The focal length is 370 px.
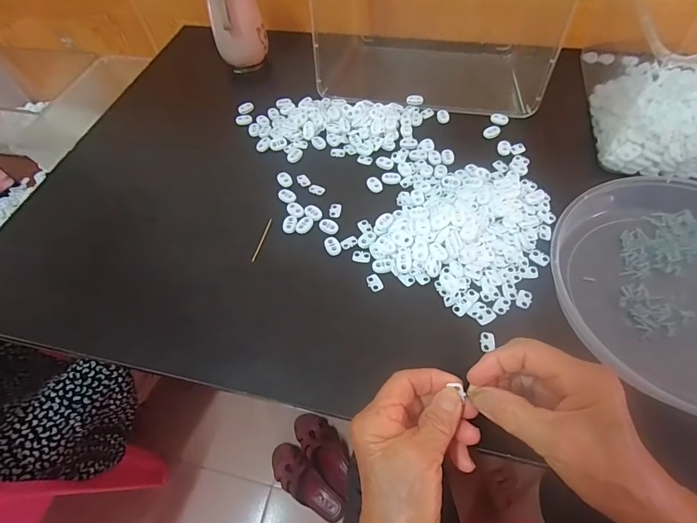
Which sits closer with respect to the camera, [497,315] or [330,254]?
[497,315]

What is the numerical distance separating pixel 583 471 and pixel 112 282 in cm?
46.5

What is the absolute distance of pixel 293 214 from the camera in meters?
0.421

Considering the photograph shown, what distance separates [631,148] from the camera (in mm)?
412

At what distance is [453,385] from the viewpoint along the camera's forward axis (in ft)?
0.856

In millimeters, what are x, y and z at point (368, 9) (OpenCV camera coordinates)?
(33, -410, 602)

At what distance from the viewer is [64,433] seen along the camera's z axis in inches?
26.46

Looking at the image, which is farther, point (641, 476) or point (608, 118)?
point (608, 118)

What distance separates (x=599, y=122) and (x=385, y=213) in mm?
292

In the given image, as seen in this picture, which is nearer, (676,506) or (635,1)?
(676,506)

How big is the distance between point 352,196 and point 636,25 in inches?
19.61

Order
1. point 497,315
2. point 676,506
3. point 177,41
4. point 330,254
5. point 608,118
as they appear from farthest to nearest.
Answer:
1. point 177,41
2. point 608,118
3. point 330,254
4. point 497,315
5. point 676,506

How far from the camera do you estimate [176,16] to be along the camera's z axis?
2.293 ft

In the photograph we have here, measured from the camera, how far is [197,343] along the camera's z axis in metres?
0.363

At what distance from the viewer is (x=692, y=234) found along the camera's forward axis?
0.377 meters

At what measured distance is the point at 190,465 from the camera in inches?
38.43

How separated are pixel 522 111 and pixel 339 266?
0.333 m

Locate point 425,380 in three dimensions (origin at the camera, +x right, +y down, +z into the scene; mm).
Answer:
(55, 85, 264)

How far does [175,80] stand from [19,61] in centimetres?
76.6

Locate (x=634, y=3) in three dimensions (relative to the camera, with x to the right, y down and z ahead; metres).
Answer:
(0.399, -0.360, 0.515)

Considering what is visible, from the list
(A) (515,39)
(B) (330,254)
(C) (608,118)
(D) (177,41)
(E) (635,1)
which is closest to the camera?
(B) (330,254)

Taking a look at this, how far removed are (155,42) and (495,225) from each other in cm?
76.3

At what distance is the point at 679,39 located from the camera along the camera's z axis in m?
0.540
